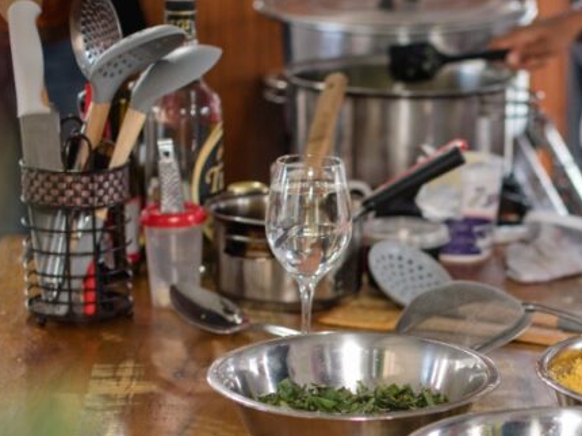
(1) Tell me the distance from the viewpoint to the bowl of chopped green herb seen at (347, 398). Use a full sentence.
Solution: Along the camera's viewing axis, the bowl of chopped green herb seen at (347, 398) is 196 cm out.
